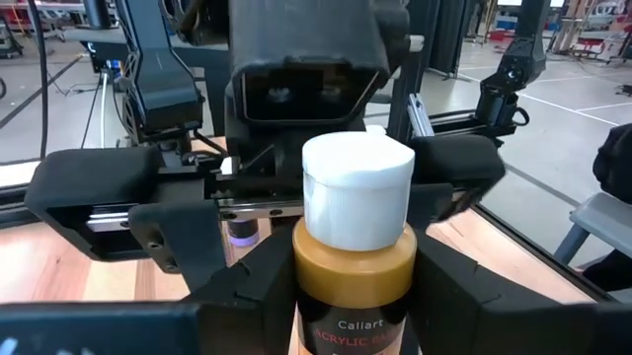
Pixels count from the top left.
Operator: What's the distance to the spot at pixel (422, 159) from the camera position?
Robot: About 5.5 in
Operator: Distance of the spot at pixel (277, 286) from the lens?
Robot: About 2.8 in
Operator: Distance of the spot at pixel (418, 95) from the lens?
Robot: About 19.9 in
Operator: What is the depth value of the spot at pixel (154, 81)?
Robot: About 13.8 in
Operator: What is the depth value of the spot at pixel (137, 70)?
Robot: About 13.4 in
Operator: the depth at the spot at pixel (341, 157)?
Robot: About 2.7 in
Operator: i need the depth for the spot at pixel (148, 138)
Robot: About 15.5 in
